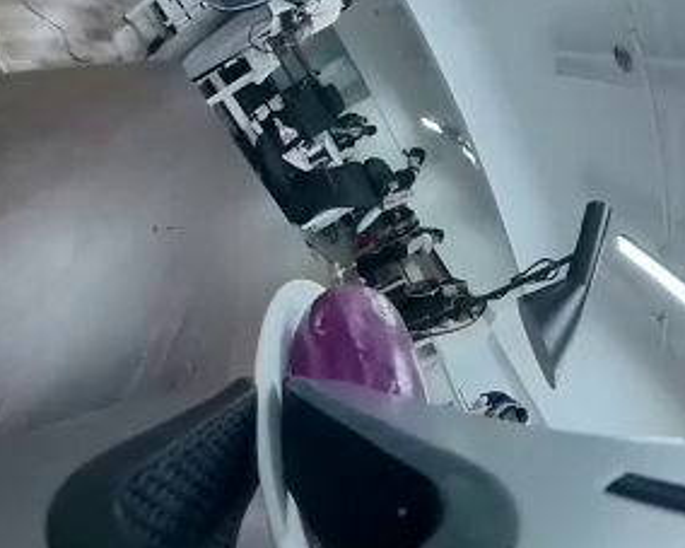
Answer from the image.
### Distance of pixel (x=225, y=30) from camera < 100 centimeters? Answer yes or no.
no

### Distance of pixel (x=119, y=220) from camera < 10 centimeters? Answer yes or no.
no

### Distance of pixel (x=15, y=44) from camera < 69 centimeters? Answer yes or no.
no

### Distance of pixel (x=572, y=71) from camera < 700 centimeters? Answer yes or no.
yes

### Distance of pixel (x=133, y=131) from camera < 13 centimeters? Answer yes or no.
no

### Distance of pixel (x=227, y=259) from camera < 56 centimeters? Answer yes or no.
yes

